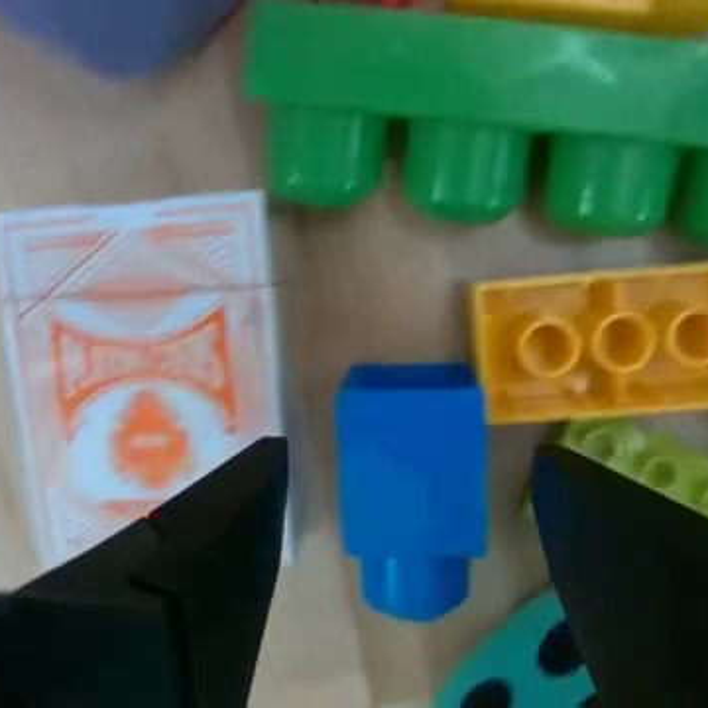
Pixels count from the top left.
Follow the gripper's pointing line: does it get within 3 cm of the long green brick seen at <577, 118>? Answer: No
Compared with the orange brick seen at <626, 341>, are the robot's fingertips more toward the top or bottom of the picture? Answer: Bottom
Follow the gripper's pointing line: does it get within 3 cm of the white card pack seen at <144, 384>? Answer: No
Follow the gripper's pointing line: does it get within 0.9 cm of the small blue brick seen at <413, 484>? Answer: No
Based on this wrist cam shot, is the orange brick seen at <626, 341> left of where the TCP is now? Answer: No
